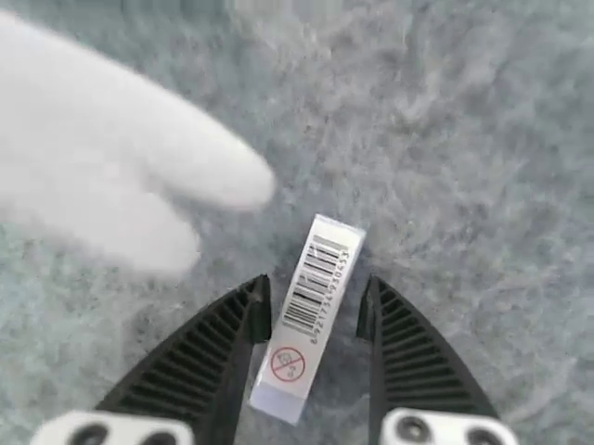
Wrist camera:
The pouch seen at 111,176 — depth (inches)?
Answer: 5.7 in
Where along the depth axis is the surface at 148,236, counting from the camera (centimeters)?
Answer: 14.2 cm
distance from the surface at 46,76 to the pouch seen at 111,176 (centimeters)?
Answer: 4.5 cm
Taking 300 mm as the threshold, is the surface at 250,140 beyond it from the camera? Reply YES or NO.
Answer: NO
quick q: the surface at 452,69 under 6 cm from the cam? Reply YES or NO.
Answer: NO
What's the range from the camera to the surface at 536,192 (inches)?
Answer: 5.2 in
